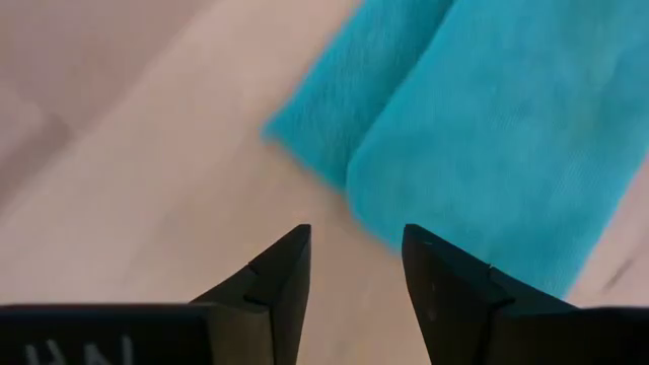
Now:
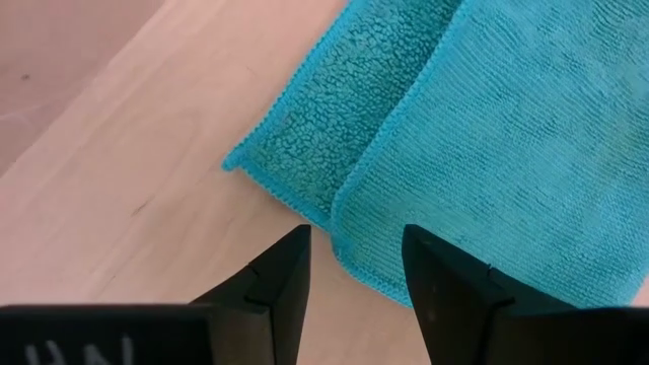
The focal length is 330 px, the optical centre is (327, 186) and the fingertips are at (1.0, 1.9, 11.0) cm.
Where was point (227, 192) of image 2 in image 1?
[263, 156]
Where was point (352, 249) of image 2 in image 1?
[364, 207]
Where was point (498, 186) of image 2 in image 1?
[483, 155]
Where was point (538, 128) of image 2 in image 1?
[517, 106]
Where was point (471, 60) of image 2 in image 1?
[462, 48]
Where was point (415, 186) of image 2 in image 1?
[415, 155]
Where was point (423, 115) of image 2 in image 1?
[422, 94]
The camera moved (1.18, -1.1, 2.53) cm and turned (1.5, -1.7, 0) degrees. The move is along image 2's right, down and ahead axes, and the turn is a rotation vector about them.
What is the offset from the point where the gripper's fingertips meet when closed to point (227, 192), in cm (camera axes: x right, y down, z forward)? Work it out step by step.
Same point in image 1: (263, 156)
Lens distortion: small
With the camera's turn undone = (263, 156) rotated by (-1.5, 1.7, 0) degrees = (273, 165)
Disparity in x = 273 - 227 = 46 px
Pixels from centre = 273 - 327 = -54 px
Depth = (focal length · move right - pixels from centre · move ahead) / disparity = (330 · 1.18 - (-54) · 2.53) / 46 = (389.4 - (-136.62)) / 46 = 526.02 / 46 = 11.4 cm
Right of the camera = (x - centre x) · depth / focal length = (227 - 327) · 11.4 / 330 = -3.5 cm
Down from the camera = (y - centre y) · depth / focal length = (192 - 186) · 11.4 / 330 = 0.2 cm
From the fingertips = (right, down, depth) - fingertips = (-3.5, 0.2, 11.4) - (1.0, 1.9, 11.0) = (-4.5, -1.7, 0.4) cm
Between the fingers? maybe
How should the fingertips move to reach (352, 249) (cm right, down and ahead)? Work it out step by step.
Same point in image 1: (364, 207)
Lens distortion: small
With the camera's turn undone = (364, 207) rotated by (-1.5, 1.7, 0) degrees = (374, 216)
Disparity in y = 216 - 249 = -33 px
Pixels from centre = 216 - 186 = 30 px
Depth = (focal length · move down - pixels from centre · move ahead) / disparity = (330 · (-1.1) - 30 · 2.53) / (-33) = (-363 - 75.9) / (-33) = -438.9 / (-33) = 13.3 cm
Right of the camera = (x - centre x) · depth / focal length = (352 - 327) · 13.3 / 330 = 1.0 cm
Down from the camera = (y - centre y) · depth / focal length = (249 - 186) · 13.3 / 330 = 2.5 cm
From the fingertips = (right, down, depth) - fingertips = (1.0, 2.5, 13.3) - (1.0, 1.9, 11.0) = (0.0, 0.6, 2.3) cm
Between the fingers? no
